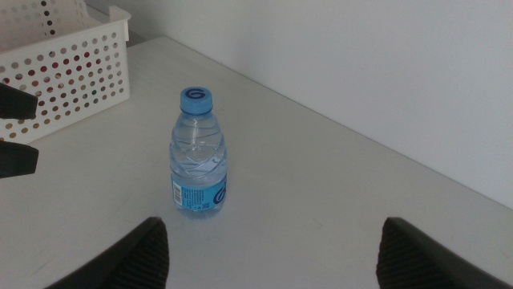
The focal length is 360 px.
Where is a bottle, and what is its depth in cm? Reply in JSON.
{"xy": [198, 160], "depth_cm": 36.8}
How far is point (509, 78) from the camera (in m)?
0.44
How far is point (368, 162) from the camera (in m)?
0.55
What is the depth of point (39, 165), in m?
0.48
